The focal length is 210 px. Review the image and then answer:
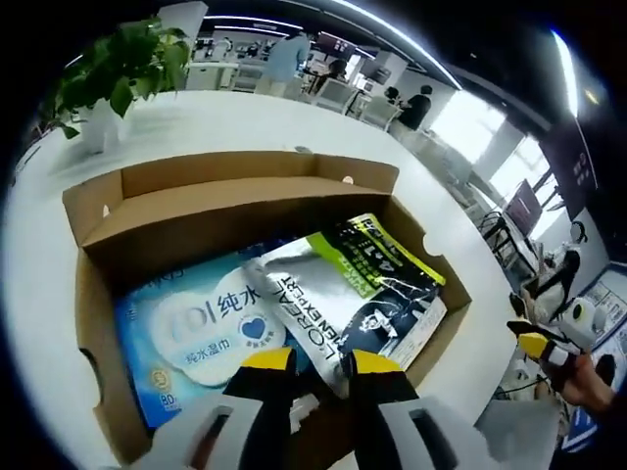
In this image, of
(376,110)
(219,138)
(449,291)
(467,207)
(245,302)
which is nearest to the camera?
(245,302)

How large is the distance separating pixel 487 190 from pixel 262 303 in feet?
14.45

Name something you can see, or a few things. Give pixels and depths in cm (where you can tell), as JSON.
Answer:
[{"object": "white pot", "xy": [99, 129]}, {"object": "open brown cardboard shoe box", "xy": [235, 201], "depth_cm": 13.2}]

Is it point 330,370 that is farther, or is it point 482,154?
point 482,154

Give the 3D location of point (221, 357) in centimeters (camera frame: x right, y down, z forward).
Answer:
(-6.5, 6.6, 10.9)

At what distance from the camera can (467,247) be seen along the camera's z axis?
47.9 centimetres

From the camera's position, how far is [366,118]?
253.5 centimetres

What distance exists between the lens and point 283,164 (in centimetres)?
28.1

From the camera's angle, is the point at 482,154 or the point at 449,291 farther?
the point at 482,154

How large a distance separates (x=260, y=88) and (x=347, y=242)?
2869mm

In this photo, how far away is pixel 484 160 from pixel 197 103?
4545 mm

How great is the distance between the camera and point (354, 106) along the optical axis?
2.85m

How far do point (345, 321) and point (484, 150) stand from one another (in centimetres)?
467.3

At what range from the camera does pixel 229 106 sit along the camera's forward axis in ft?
1.53

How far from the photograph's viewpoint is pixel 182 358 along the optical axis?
0.324 ft

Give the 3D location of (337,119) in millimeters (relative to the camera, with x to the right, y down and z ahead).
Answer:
(61, -565, 727)

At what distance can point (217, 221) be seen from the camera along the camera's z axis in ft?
0.41

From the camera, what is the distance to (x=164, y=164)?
174mm
